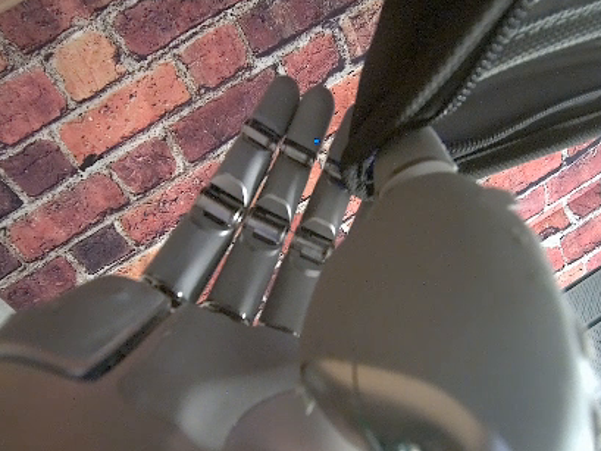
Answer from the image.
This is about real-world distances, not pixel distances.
Input: Please give distance of the spot at pixel (219, 128) from the spot at pixel (347, 25).
Output: about 24.2 cm
Input: Depth check: which is nearer the camera, the spot at pixel (219, 128) or the spot at pixel (572, 269)?
Output: the spot at pixel (219, 128)
Input: Give an estimate of the distance between the spot at pixel (169, 207) and the spot at pixel (130, 157).
Output: about 9.0 cm
Input: Looking at this photo, what's the depth of the spot at pixel (204, 109)?
Output: about 51.8 cm
Input: If you measured straight from the spot at pixel (125, 83) to the spot at pixel (572, 269) with a ruler, what would you get?
Output: about 92.3 cm
Input: At what distance from the camera does the spot at pixel (347, 25) appear?
Output: about 51.4 cm
Input: Depth estimate for the spot at pixel (125, 83), please.
Output: about 49.2 cm
Input: Distance of the spot at pixel (130, 157) from the lens?
Output: about 52.0 cm
